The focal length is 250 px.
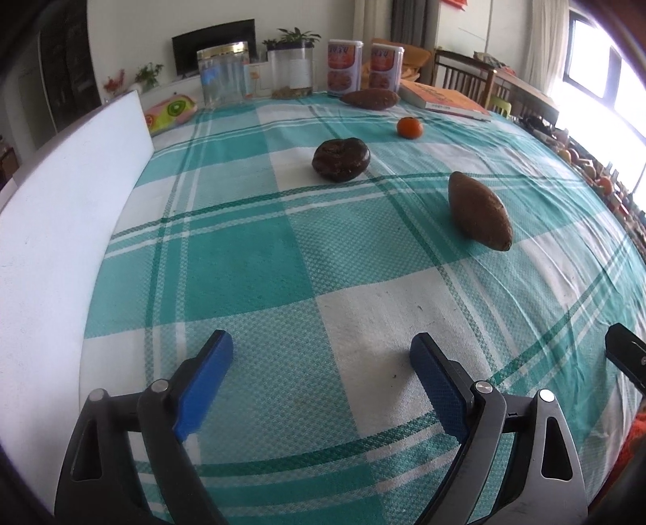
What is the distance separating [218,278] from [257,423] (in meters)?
0.084

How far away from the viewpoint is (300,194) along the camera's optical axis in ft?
0.612

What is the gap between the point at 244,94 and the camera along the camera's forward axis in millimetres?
344

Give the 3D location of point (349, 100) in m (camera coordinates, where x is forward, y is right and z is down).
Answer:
(0.339, 0.048, -0.271)

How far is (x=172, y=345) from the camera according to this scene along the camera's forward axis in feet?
0.363

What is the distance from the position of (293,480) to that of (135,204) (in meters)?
0.253

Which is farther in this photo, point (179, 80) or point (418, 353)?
point (179, 80)

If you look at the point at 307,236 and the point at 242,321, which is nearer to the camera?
the point at 242,321

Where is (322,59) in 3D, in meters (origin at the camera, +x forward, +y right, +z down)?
(0.356, 0.005, -0.399)

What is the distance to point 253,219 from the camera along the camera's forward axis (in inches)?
6.68

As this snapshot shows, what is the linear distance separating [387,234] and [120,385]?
0.191 metres

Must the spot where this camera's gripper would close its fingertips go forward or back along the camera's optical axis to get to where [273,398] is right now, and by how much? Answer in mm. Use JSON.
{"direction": "back", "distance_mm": 31}

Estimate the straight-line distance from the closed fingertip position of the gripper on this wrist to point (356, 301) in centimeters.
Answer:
2.6

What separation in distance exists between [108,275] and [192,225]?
8.0cm

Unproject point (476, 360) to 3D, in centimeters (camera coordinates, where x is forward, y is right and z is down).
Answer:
(10.5, 8.2, 4.9)

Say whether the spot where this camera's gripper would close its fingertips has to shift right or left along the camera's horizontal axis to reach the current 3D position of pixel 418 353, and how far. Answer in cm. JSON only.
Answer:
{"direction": "right", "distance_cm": 4.4}

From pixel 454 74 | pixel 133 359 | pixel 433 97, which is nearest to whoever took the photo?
pixel 133 359

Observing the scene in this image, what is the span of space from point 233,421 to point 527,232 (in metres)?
0.267

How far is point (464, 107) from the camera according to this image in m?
0.376

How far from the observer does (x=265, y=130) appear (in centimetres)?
27.3

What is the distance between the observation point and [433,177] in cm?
21.0

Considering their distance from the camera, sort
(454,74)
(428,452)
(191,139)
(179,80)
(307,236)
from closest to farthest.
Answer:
(428,452) < (307,236) < (191,139) < (454,74) < (179,80)

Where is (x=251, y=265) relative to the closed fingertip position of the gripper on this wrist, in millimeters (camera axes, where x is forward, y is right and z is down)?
(13, -40, -36)

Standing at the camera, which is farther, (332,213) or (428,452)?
(332,213)

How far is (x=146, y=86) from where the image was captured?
5.195ft

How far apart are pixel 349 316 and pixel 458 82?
2396 mm

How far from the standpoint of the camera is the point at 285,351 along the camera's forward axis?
113 millimetres
